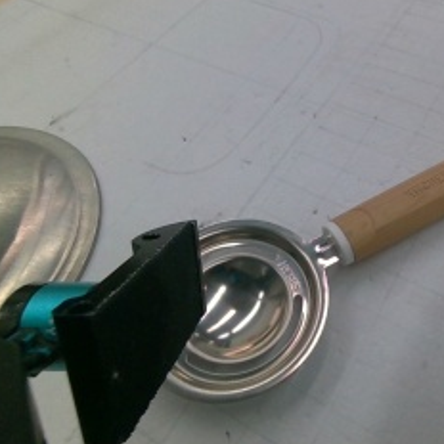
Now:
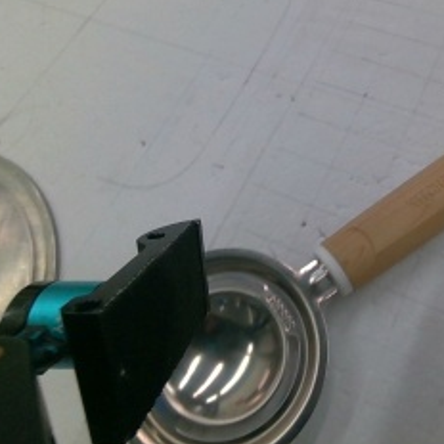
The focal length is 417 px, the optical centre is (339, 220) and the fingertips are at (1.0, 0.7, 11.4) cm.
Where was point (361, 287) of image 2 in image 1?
[360, 262]
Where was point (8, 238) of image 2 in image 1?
[58, 201]
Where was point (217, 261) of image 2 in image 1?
[237, 230]
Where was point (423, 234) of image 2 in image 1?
[417, 220]
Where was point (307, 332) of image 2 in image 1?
[310, 292]
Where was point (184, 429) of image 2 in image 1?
[196, 364]
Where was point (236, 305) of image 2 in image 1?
[251, 262]
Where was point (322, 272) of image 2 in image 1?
[328, 244]
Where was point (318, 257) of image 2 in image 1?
[326, 229]
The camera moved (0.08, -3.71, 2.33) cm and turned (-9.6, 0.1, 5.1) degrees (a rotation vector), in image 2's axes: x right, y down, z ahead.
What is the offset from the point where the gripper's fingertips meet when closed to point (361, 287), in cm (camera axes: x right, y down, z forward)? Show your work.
Same point in image 1: (360, 262)
Lens distortion: small
Corrected for the turn = (360, 262) rotated by (9.6, -0.1, -5.1) degrees = (360, 190)
Disparity in y = 190 - 287 = -97 px
Pixels from centre = 190 - 220 = -30 px
Depth = (focal length * move down - pixels from centre * move ahead) / disparity = (417 * (-3.71) - (-30) * 2.33) / (-97) = (-1547.07 - (-69.9)) / (-97) = -1477.17 / (-97) = 15.2 cm
Right of the camera = (x - centre x) * depth / focal length = (361 - 339) * 15.2 / 417 = 0.8 cm
Down from the camera = (y - centre y) * depth / focal length = (287 - 220) * 15.2 / 417 = 2.4 cm
Offset = (right, down, depth) - fingertips = (0.8, 2.4, 15.2) - (1.0, 0.7, 11.4) = (-0.2, 1.7, 3.8) cm
Between the fingers? no
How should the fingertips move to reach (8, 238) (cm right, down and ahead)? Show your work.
Same point in image 1: (58, 201)
Lens distortion: small
Corrected for the turn = (58, 201) rotated by (9.6, -0.1, -5.1) degrees = (48, 156)
Disparity in y = 156 - 238 = -82 px
Pixels from centre = 156 - 220 = -64 px
Depth = (focal length * move down - pixels from centre * move ahead) / disparity = (417 * (-3.71) - (-64) * 2.33) / (-82) = (-1547.07 - (-149.12)) / (-82) = -1397.95 / (-82) = 17.0 cm
Right of the camera = (x - centre x) * depth / focal length = (8 - 339) * 17.0 / 417 = -13.5 cm
Down from the camera = (y - centre y) * depth / focal length = (238 - 220) * 17.0 / 417 = 0.7 cm
Offset = (right, down, depth) - fingertips = (-13.5, 0.7, 17.0) - (1.0, 0.7, 11.4) = (-14.5, 0.0, 5.6) cm
Between the fingers? no
